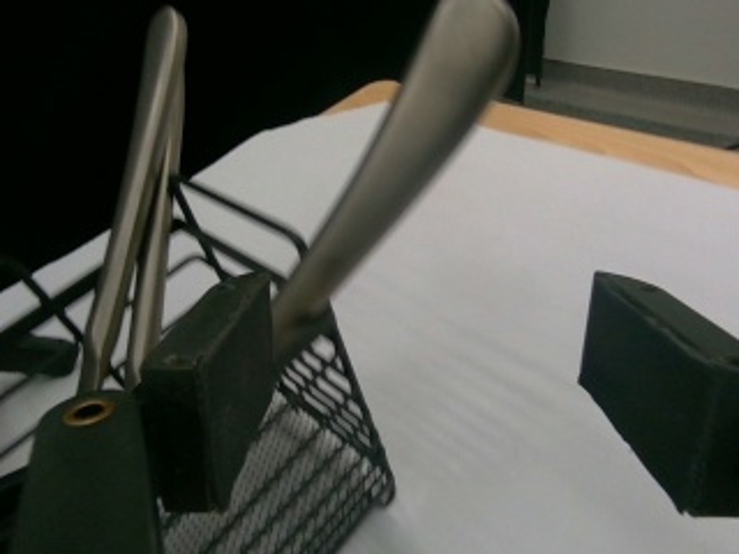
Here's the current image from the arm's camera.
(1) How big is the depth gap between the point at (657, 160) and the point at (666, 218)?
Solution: 7.0 centimeters.
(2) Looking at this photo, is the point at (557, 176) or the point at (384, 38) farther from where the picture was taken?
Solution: The point at (384, 38).
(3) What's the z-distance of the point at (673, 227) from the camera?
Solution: 31.1 centimeters.
